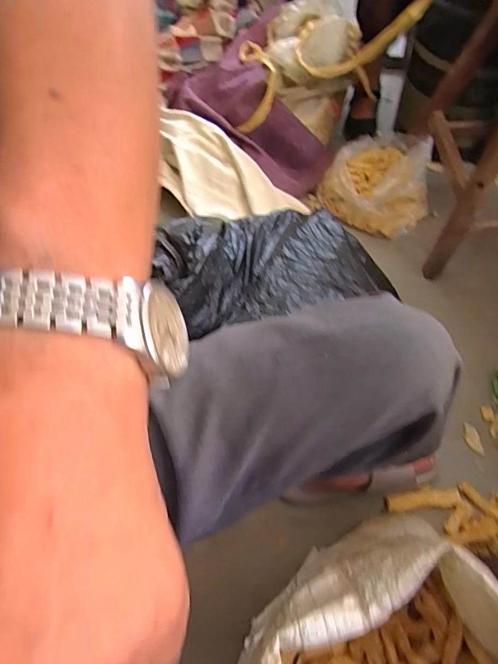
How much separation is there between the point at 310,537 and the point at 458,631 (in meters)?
0.263

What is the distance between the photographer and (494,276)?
0.864 metres

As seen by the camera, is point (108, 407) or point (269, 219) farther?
point (269, 219)

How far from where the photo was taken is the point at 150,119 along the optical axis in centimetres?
16.4

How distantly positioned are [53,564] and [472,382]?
2.709 ft

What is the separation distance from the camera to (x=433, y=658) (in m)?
0.464

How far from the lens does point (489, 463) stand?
71.6 centimetres

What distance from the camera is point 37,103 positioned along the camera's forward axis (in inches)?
5.76

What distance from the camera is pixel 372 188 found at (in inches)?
37.73

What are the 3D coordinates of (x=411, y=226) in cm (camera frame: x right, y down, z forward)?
(38.8, -25.1, 97.3)

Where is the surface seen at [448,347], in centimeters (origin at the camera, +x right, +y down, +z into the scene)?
(15.8, 1.2, 32.5)

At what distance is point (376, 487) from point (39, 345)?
0.667 meters

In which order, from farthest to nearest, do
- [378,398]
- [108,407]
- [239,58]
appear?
[239,58]
[378,398]
[108,407]

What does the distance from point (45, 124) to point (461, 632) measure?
60.4cm

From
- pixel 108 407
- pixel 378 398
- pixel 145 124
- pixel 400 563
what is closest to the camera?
pixel 108 407

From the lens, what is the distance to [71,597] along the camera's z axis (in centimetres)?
11.2

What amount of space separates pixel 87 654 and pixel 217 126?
3.659ft

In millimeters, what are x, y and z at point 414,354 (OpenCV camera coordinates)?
(123, 17, 302)

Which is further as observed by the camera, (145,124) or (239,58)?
(239,58)

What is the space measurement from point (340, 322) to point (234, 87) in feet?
3.196

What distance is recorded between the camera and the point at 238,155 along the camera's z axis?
3.339 feet

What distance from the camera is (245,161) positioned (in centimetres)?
100.3
